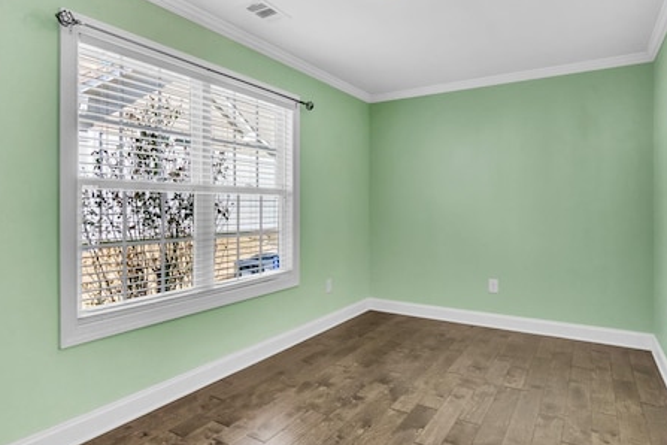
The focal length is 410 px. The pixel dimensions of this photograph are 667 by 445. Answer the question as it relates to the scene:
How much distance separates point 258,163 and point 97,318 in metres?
1.63

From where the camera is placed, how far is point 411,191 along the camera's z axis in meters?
4.62

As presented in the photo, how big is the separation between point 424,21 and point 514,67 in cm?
143

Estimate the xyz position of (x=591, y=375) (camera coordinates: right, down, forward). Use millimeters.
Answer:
(1880, 1109, 3041)

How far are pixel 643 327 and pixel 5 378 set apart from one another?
14.7 ft

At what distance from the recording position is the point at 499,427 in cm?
234

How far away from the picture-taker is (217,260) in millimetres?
2966

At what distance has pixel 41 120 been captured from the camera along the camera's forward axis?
198 centimetres

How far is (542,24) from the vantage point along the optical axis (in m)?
2.91

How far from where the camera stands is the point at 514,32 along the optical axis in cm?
304

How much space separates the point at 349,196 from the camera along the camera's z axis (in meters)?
4.49

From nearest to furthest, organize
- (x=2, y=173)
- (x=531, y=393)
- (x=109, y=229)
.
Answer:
(x=2, y=173) < (x=109, y=229) < (x=531, y=393)

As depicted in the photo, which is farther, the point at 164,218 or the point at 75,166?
the point at 164,218

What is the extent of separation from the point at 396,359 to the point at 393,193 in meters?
2.00

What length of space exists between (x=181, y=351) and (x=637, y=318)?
3725 millimetres

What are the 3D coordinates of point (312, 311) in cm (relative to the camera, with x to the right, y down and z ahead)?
(-20, 84, 394)

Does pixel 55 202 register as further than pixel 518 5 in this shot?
No

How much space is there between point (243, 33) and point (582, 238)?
3442 millimetres

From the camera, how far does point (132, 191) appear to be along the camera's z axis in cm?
239

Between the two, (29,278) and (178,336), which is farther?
(178,336)

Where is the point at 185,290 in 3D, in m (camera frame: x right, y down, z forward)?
(-0.99, 0.45, 2.75)

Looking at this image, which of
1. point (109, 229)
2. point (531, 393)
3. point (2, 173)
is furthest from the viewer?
point (531, 393)

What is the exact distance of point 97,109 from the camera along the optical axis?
221 cm
